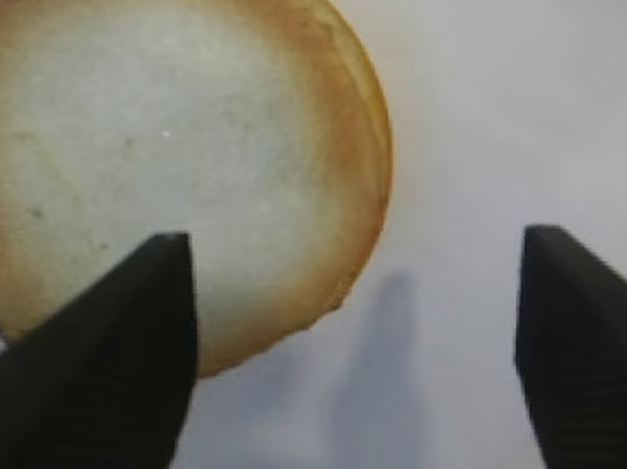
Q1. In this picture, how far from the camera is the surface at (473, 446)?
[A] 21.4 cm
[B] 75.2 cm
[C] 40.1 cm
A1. A

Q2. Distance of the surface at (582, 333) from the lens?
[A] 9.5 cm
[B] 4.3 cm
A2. A

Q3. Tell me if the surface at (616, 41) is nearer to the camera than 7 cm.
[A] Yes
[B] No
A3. B

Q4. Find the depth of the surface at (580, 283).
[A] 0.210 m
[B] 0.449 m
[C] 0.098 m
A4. C

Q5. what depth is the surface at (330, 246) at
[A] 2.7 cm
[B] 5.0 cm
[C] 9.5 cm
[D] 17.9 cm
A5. D

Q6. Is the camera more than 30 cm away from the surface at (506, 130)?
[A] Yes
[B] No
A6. B

